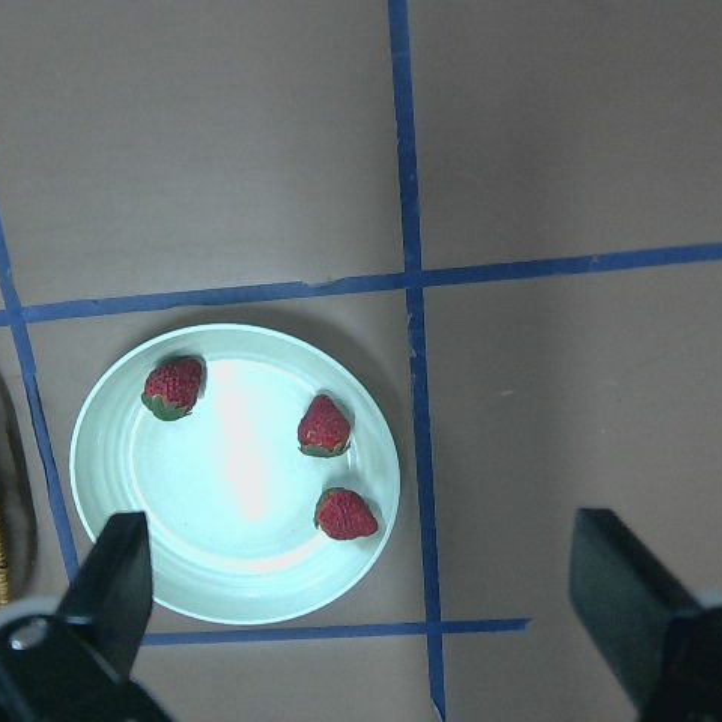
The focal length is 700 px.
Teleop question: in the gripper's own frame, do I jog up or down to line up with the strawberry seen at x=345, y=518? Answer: down
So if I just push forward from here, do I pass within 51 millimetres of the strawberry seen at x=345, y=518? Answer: no
